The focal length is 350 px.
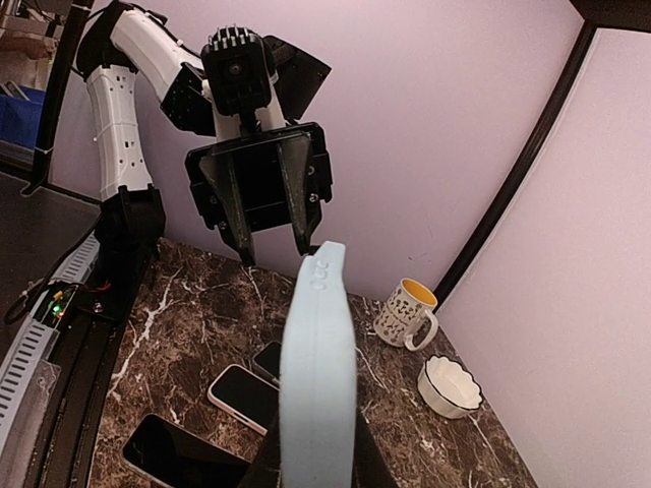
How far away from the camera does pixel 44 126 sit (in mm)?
497

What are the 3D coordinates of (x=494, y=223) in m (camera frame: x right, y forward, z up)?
(0.465, 0.825, 0.056)

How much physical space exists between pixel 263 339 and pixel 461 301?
0.577m

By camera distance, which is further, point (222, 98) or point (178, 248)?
point (178, 248)

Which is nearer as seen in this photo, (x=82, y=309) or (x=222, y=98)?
(x=222, y=98)

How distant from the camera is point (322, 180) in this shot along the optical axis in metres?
0.256

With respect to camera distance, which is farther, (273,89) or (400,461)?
(400,461)

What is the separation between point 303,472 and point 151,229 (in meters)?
0.442

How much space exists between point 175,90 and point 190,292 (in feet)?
1.094

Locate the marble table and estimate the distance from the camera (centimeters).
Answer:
[183, 325], 47.1 centimeters

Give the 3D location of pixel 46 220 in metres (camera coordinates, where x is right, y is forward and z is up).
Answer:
(-0.475, 0.486, 0.043)

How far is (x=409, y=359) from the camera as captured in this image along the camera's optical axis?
66.0 cm

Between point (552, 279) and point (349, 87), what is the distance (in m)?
0.586

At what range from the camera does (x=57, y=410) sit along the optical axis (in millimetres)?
264

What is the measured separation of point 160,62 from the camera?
1.070ft

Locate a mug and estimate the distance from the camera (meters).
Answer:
[407, 313], 0.639 meters

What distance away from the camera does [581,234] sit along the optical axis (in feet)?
1.945

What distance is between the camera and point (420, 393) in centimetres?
57.3

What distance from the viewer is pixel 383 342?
675 millimetres
